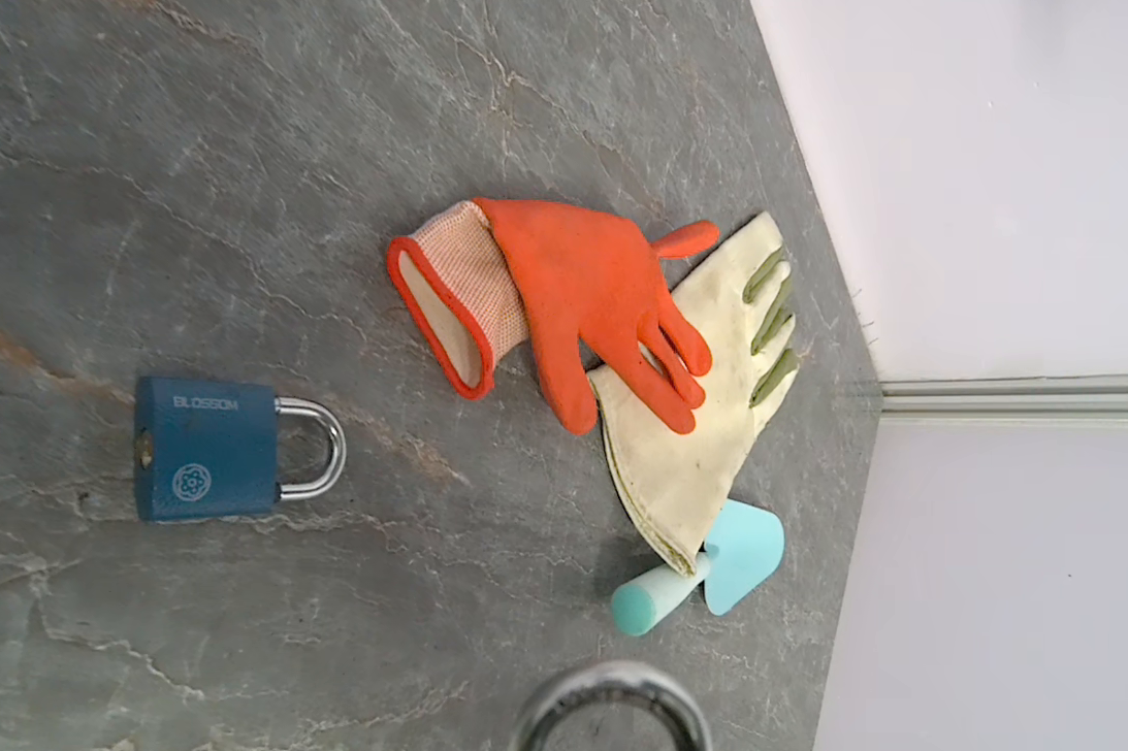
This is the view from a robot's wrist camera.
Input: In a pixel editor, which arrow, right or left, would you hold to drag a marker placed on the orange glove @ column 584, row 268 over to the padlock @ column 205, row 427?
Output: left
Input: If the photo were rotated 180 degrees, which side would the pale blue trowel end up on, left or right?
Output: left
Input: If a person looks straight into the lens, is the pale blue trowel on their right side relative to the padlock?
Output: no
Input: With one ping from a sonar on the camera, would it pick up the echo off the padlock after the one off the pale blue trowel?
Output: no
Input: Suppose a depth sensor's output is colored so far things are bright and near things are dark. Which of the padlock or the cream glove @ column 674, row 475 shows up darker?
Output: the padlock
